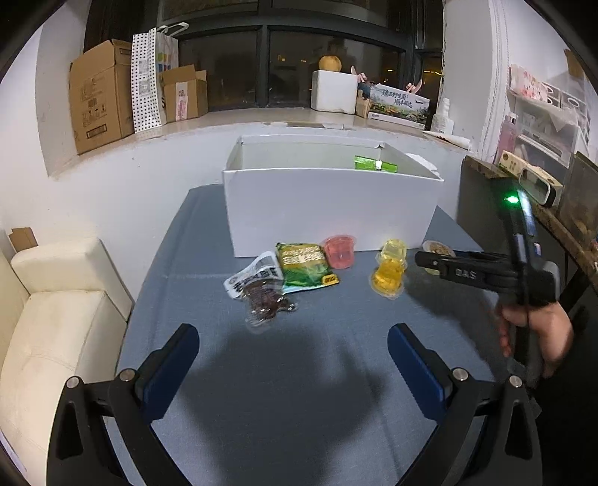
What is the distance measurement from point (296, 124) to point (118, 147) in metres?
0.47

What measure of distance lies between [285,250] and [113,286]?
72.3 centimetres

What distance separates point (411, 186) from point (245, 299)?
0.798 feet

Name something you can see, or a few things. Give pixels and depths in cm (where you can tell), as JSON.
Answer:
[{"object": "dark dried-snack bag", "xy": [258, 290], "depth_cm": 24.1}, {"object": "pink jelly cup", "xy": [339, 251], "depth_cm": 28.6}, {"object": "white box", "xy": [329, 208], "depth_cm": 26.5}, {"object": "green packet", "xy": [375, 162], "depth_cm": 37.1}, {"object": "cream sofa", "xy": [56, 317]}, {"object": "dark cabinet", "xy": [483, 208], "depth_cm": 74.3}]

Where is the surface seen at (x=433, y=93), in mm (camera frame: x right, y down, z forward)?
(634, -755, 701)

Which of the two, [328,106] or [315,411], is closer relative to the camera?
[315,411]

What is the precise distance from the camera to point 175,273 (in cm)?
27.2

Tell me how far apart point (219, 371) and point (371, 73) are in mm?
1275

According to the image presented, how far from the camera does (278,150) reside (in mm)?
400

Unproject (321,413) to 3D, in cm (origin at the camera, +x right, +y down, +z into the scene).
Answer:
(2.2, 12.8, 15.8)

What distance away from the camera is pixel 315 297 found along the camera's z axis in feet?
0.84

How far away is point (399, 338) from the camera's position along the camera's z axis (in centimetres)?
9.6

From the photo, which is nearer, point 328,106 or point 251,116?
point 251,116

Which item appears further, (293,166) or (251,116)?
(251,116)

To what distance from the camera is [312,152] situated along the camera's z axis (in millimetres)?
409

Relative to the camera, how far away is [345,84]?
27.46 inches

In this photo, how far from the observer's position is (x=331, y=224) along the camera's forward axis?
281 mm

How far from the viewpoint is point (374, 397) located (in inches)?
6.61
